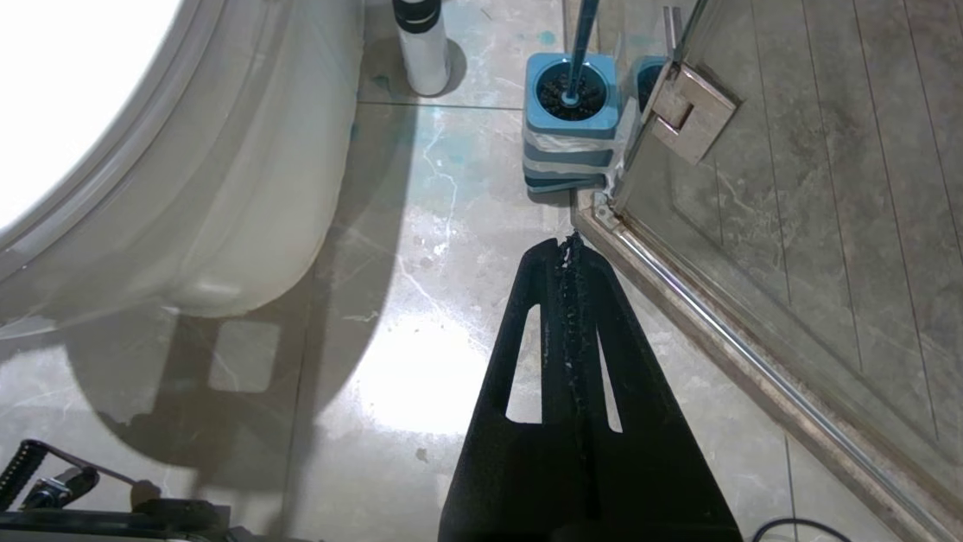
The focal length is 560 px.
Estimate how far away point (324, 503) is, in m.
0.62
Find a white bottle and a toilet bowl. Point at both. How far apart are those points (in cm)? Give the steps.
White bottle: at (420, 36), depth ≈ 67.1 cm
Toilet bowl: at (155, 88), depth ≈ 23.8 cm
Gap across the image ≈ 22.0 cm
Depth gap = 67.1 − 23.8 = 43.3 cm
Distance = √(gap across the image² + depth gap²) = √(22.0² + 43.3²) = 48.6 cm
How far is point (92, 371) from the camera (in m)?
0.67
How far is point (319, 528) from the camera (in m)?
0.61
